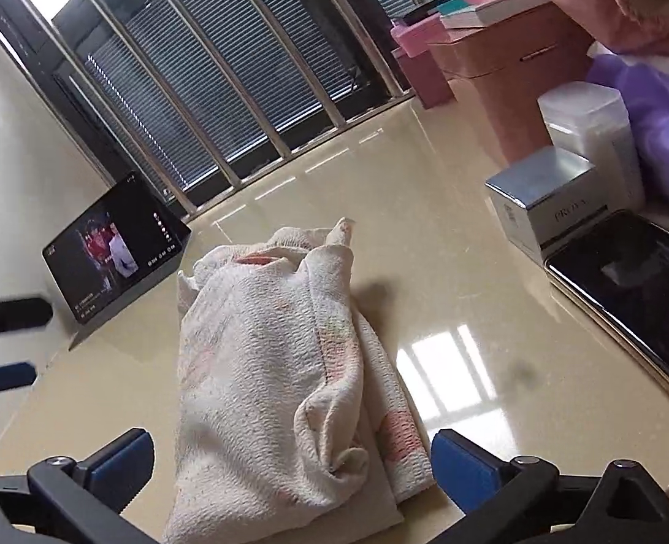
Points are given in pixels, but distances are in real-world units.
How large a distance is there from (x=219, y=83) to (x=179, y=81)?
3.52 inches

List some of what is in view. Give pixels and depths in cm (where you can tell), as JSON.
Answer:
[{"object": "garment", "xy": [281, 385]}, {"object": "table", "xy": [484, 338], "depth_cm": 24.9}, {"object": "tablet", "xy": [115, 263], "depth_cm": 81.3}]

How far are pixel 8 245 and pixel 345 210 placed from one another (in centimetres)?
73.2

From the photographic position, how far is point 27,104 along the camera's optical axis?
3.059 feet

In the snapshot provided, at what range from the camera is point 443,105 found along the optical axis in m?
0.662

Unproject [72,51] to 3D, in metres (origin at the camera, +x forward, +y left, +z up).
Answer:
(0.790, 0.548, 0.500)

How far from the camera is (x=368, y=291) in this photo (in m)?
0.355

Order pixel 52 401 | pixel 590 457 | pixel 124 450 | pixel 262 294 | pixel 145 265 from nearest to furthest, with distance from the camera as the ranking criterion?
pixel 124 450 → pixel 590 457 → pixel 262 294 → pixel 52 401 → pixel 145 265

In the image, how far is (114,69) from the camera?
870mm

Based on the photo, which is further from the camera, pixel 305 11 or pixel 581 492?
pixel 305 11

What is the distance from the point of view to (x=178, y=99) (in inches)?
33.54

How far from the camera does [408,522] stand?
7.04 inches

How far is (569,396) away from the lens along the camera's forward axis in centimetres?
18.6

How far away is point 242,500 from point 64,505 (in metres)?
0.130

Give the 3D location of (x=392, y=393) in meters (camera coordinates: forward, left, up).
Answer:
(0.230, -0.031, -0.062)

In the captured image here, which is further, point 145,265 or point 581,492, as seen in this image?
point 145,265

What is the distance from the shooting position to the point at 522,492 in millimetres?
72

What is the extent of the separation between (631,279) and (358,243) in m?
0.268
